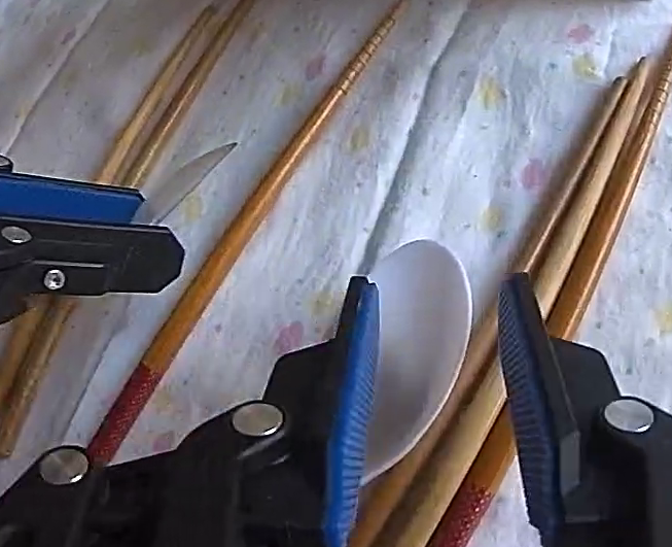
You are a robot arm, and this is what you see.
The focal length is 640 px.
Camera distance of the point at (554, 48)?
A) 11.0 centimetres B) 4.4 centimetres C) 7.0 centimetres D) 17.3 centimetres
D)
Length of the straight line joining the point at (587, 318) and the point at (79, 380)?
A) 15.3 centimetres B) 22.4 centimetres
A)
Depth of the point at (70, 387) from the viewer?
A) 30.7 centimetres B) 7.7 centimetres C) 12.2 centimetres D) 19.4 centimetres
D)
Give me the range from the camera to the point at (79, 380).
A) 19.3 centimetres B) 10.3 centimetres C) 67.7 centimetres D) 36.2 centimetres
A)
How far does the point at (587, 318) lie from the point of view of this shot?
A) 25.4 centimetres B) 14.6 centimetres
B)
